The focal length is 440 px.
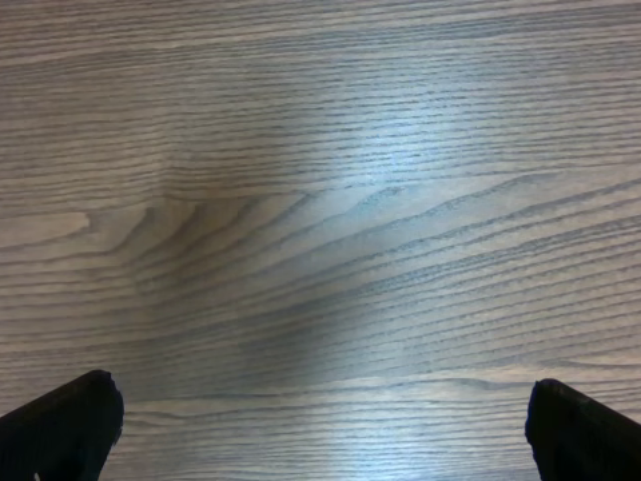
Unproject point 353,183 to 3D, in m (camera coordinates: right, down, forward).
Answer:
(0.020, -0.034, 0.259)

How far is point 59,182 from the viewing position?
0.257 metres

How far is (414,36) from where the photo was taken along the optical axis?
250mm

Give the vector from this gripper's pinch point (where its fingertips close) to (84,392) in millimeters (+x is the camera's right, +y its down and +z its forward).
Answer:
(-45, -5, -12)

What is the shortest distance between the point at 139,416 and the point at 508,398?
0.778 feet

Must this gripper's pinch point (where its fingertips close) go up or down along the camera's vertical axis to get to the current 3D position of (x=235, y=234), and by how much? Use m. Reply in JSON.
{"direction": "up", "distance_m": 0.038}

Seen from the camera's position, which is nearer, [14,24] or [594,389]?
[14,24]

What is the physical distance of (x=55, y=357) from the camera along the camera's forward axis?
0.887 feet

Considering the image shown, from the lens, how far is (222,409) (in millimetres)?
276

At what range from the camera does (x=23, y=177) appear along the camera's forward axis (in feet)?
0.841

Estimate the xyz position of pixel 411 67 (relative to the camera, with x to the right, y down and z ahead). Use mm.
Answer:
(53, -101, 252)

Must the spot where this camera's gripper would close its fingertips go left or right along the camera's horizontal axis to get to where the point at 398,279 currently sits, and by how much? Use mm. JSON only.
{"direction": "right", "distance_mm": 48}

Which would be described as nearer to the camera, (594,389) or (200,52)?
(200,52)

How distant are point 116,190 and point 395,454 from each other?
0.242m

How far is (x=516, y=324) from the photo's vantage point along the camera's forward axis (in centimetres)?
27.2

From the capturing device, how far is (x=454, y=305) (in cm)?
27.0

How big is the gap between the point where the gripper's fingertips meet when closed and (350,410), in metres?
0.198

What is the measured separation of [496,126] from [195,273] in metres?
0.201

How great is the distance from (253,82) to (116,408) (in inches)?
7.96

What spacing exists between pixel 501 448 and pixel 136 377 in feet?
0.788

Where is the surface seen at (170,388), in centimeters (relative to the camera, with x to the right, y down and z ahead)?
(-9.5, 9.3, 27.4)

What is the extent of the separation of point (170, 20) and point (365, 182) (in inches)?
5.71

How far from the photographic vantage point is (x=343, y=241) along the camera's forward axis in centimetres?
26.4

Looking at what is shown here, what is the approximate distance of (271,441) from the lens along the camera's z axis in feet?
0.916

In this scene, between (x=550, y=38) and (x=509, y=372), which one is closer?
(x=550, y=38)
